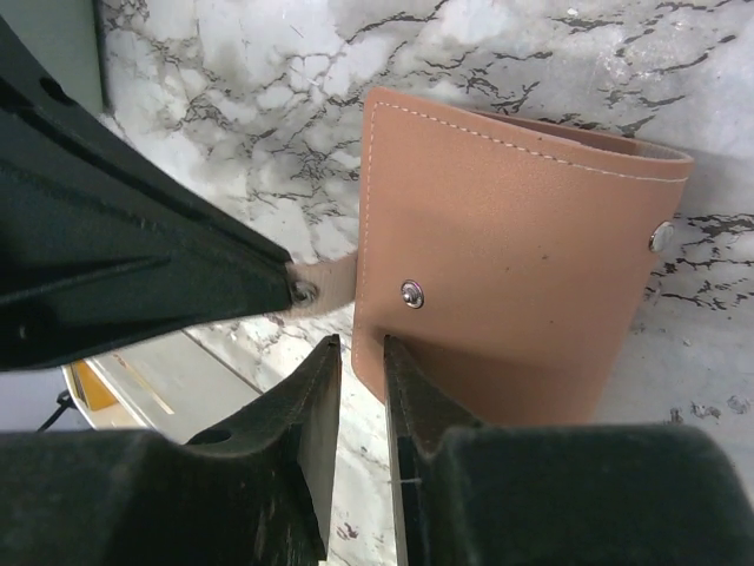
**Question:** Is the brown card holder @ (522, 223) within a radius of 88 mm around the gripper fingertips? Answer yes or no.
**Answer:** yes

